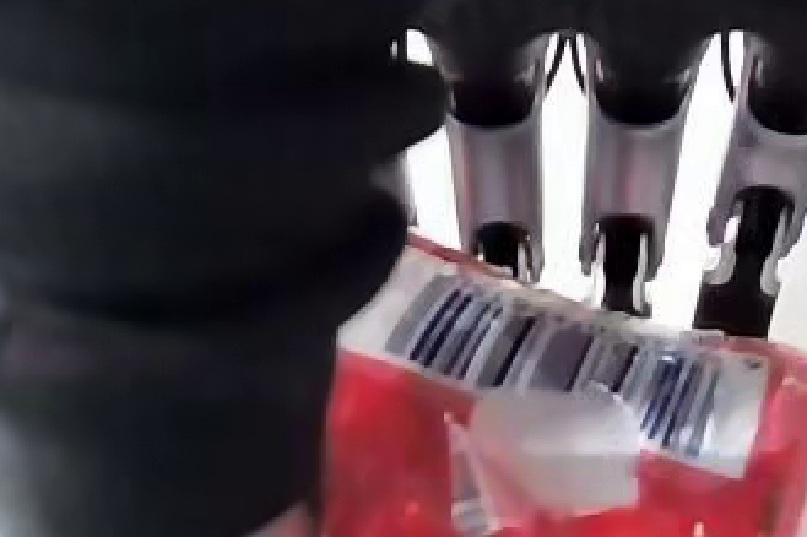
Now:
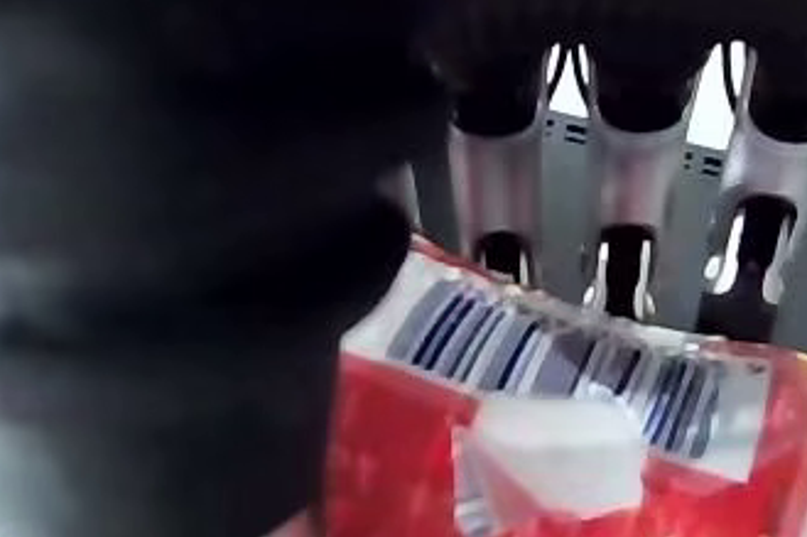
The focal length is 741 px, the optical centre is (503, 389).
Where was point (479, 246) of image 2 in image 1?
on the gripper
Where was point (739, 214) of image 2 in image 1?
on the gripper
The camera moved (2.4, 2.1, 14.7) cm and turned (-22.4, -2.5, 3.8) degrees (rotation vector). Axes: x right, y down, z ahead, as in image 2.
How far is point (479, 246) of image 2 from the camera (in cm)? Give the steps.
In image 1: it moves with the camera, so can't triangulate
Depth by eye ≈ 15.6 cm
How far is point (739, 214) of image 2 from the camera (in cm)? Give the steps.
In image 1: it moves with the camera, so can't triangulate
Depth by eye ≈ 14.4 cm
